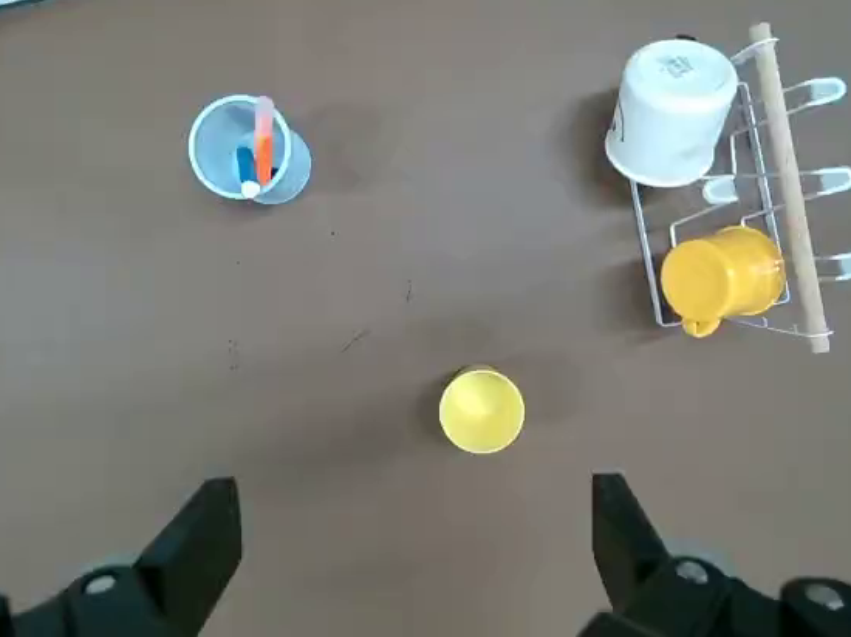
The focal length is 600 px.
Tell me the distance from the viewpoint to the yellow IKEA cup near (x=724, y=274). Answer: approximately 17.8 in
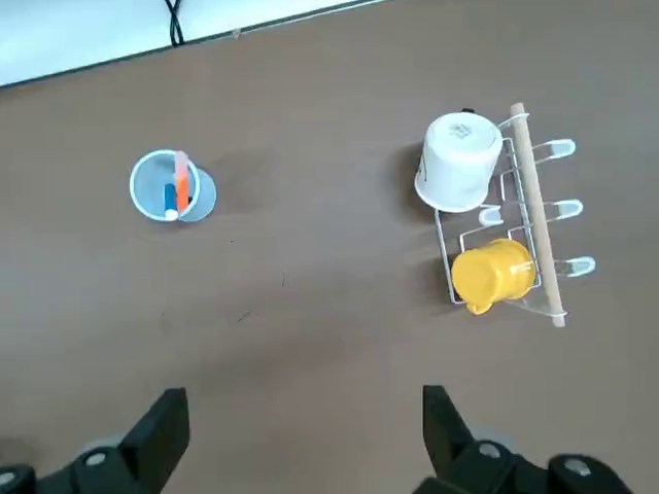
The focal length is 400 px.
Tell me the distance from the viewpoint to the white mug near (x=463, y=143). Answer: approximately 17.4 in
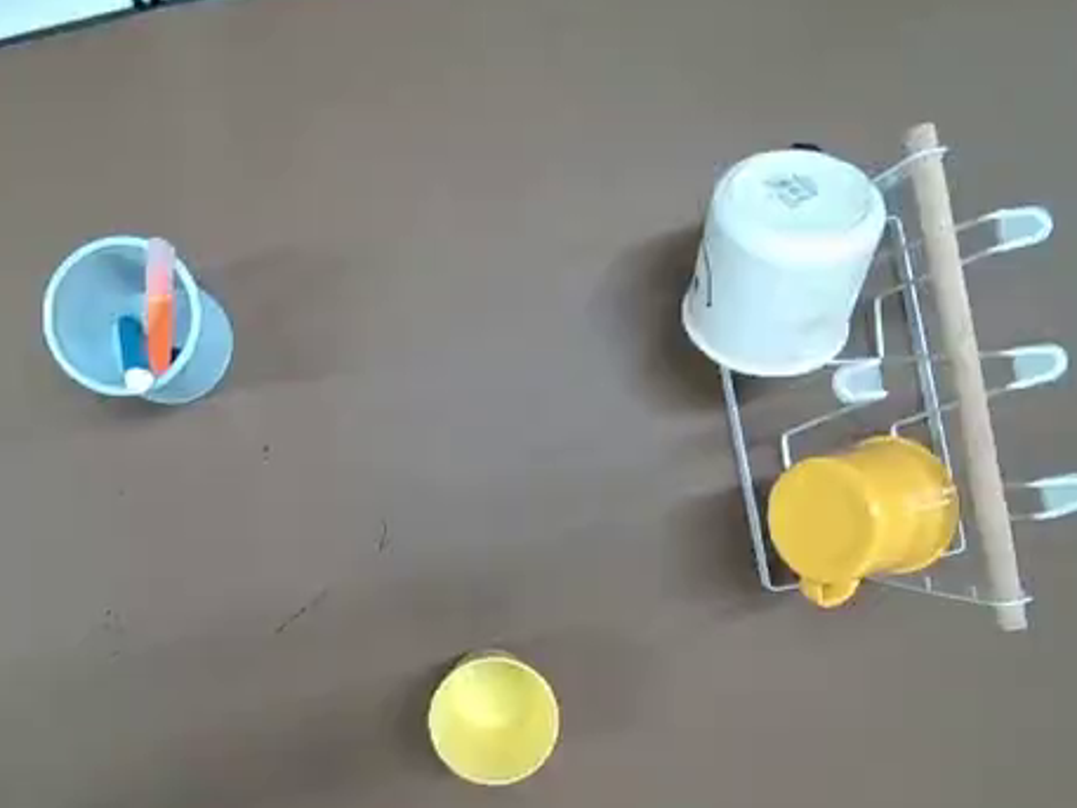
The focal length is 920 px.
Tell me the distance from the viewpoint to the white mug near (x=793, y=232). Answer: approximately 17.5 in
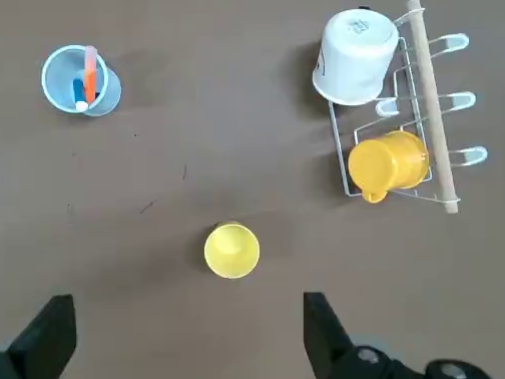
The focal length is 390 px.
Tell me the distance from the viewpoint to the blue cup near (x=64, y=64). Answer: approximately 21.2 in
